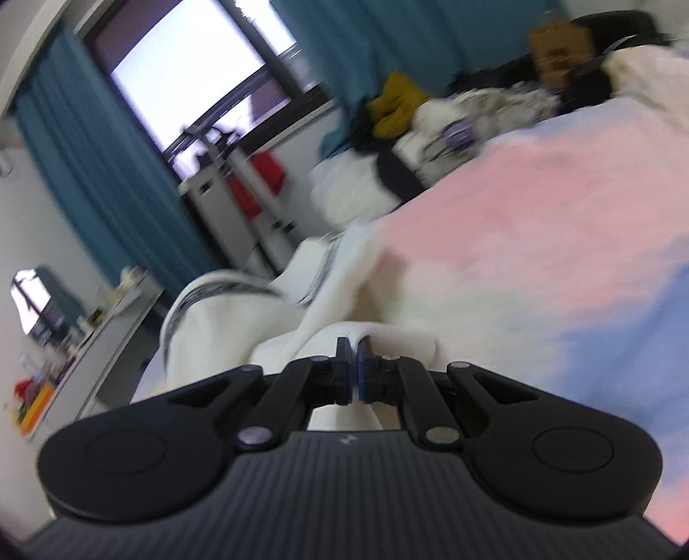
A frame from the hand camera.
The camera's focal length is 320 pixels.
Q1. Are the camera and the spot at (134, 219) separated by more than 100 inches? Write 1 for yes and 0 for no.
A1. 0

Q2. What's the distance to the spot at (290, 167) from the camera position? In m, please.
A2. ~1.552 meters

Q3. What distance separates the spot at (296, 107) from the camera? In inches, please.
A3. ~58.1 inches

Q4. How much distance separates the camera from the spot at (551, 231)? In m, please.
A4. ~0.310 meters

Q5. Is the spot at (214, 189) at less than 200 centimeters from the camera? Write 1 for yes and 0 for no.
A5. 1

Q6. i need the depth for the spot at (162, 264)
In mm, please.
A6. ~1719 millimeters

